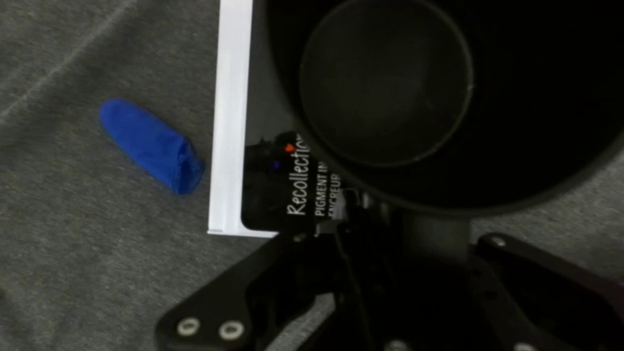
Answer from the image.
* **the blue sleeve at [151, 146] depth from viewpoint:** 18.5 cm.
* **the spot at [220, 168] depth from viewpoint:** 18.5 cm.
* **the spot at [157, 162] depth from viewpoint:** 18.8 cm.
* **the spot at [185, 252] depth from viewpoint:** 20.2 cm.
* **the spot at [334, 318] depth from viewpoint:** 8.9 cm.
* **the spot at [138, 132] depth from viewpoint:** 18.4 cm.
